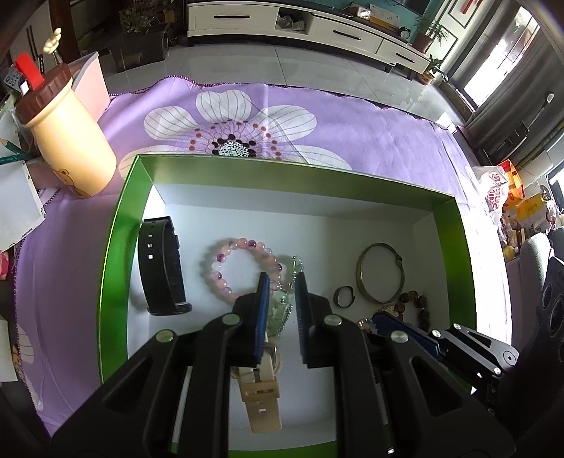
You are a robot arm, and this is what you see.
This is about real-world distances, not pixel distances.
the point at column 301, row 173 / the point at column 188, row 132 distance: 156 mm.
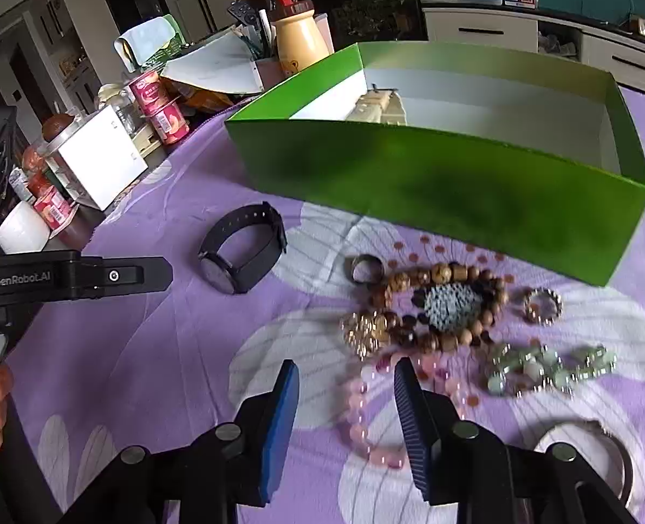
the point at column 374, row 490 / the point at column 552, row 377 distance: 95 mm.
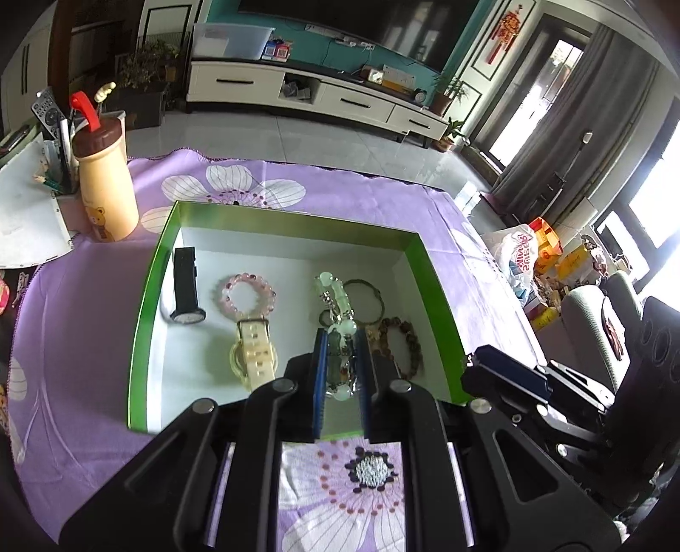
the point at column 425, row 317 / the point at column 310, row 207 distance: 226 mm.
